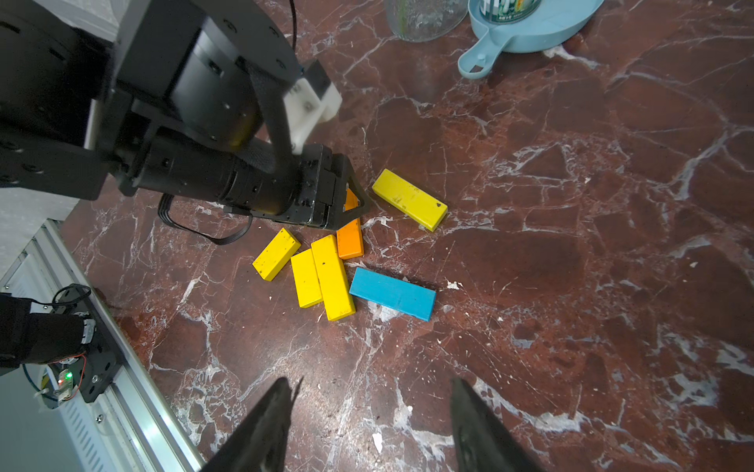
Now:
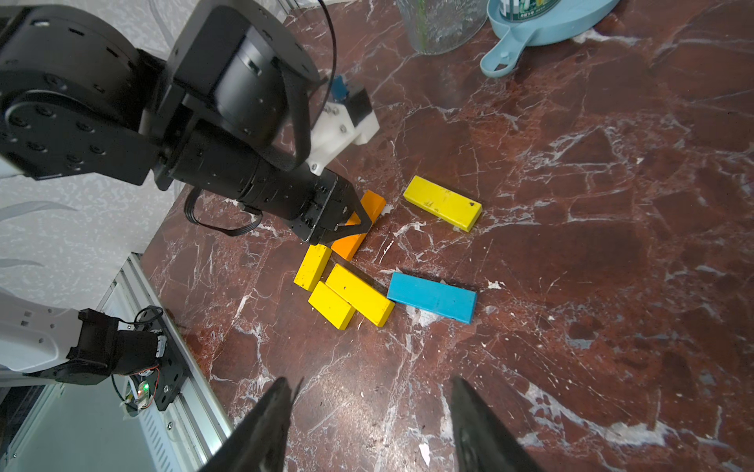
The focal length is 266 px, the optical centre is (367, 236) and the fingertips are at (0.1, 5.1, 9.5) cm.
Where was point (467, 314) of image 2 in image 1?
[426, 312]
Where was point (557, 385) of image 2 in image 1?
[500, 380]
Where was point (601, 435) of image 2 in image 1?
[531, 423]
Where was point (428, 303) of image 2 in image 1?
[389, 300]
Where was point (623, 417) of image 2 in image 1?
[550, 408]
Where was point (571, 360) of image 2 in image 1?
[513, 358]
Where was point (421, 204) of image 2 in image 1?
[389, 199]
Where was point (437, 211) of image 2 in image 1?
[404, 208]
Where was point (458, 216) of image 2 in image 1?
[424, 216]
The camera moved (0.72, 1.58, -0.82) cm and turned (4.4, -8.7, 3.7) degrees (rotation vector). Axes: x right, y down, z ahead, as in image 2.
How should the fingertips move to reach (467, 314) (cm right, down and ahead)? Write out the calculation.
In image 1: (426, 312)
Lens distortion: small
Corrected for the turn = (426, 312) rotated by (-4.4, 8.7, -3.7) degrees = (478, 333)
Shift in y = 333 - 314 = 19 px
Pixels from centre = 333 - 236 = 97 px
Depth = (focal length · move down - pixels from centre · move ahead) / shift = (266 · 1.58 - 97 · (-0.82)) / 19 = (420.28 - (-79.54)) / 19 = 499.82 / 19 = 26.3 cm
Right of the camera ≈ 9.9 cm
Down from the camera ≈ 7.1 cm
Offset = (right, down, depth) - fingertips = (9.9, 7.1, 26.3) - (0.1, 5.1, 9.5) = (9.8, 2.0, 16.8) cm
Between the fingers? no
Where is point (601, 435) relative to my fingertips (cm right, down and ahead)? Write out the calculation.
In image 1: (531, 423)
Lens distortion: small
Corrected for the turn = (531, 423) rotated by (-4.4, 8.7, -3.7) degrees = (622, 467)
Shift in y = 467 - 435 = 32 px
Pixels from centre = 467 - 236 = 231 px
Depth = (focal length · move down - pixels from centre · move ahead) / shift = (266 · 1.58 - 231 · (-0.82)) / 32 = (420.28 - (-189.42)) / 32 = 609.7 / 32 = 19.1 cm
Right of the camera ≈ 16.8 cm
Down from the camera ≈ 13.4 cm
Offset = (right, down, depth) - fingertips = (16.8, 13.4, 19.1) - (0.1, 5.1, 9.5) = (16.7, 8.3, 9.6) cm
Between the fingers? no
